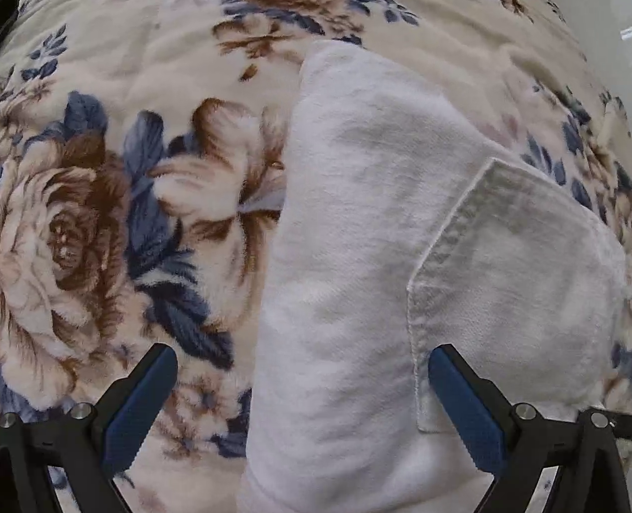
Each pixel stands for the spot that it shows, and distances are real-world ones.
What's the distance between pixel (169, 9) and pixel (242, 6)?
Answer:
~7.2 cm
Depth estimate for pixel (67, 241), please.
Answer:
~15.5 cm
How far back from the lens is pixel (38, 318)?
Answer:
~13.9 cm
